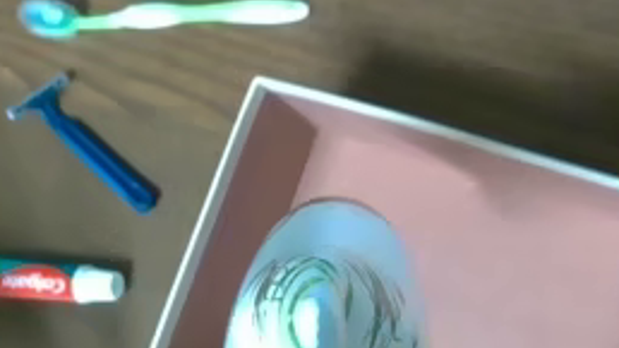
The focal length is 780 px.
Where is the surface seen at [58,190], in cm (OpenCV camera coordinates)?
(-15.6, 1.1, 48.4)

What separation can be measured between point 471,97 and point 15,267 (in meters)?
0.282

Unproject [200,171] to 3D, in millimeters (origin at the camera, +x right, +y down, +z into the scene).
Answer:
(-64, -1, 454)

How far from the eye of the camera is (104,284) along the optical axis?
1.444ft

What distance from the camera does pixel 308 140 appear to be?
0.420 m

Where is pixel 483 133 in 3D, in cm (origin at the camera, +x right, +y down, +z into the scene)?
(9.0, -2.1, 40.7)

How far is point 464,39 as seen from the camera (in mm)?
419

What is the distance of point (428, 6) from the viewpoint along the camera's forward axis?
0.430 meters

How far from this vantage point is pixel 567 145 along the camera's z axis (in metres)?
0.391

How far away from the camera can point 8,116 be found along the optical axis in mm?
508

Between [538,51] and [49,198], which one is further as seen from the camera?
[49,198]

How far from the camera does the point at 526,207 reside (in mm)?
390

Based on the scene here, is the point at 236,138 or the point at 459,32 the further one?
the point at 459,32

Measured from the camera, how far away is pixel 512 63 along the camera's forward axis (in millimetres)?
408

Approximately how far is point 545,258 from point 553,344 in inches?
1.64

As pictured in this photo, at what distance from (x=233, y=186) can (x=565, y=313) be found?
170 mm

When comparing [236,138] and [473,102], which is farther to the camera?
[473,102]

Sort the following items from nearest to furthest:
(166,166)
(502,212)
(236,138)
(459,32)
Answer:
(236,138) → (502,212) → (459,32) → (166,166)

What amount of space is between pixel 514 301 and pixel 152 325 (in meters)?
0.202

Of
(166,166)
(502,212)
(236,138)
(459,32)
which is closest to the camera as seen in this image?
(236,138)

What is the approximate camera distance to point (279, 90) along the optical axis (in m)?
0.348

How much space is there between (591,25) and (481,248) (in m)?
0.127

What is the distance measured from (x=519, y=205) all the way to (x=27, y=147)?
1.007 ft
